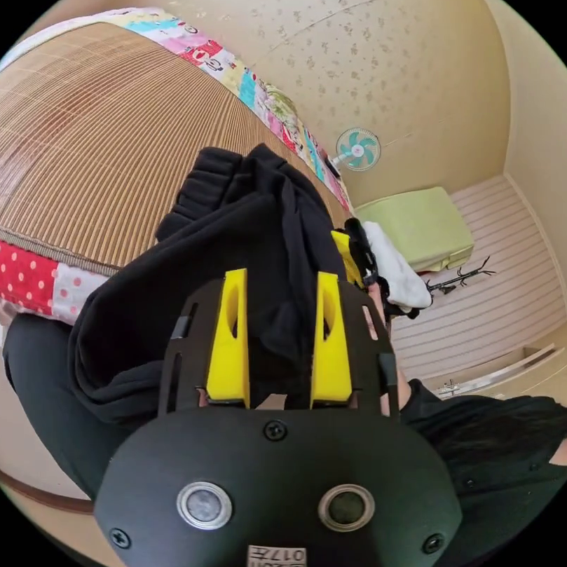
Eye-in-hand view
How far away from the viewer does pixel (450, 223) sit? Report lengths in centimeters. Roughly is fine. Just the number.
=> 183
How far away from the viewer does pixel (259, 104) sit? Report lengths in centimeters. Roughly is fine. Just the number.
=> 81
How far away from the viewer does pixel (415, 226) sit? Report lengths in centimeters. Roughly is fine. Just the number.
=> 200
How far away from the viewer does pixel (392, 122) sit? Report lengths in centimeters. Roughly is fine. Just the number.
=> 129
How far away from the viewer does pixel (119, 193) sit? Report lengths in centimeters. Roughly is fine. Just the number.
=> 21
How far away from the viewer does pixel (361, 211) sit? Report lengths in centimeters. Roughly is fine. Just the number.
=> 231
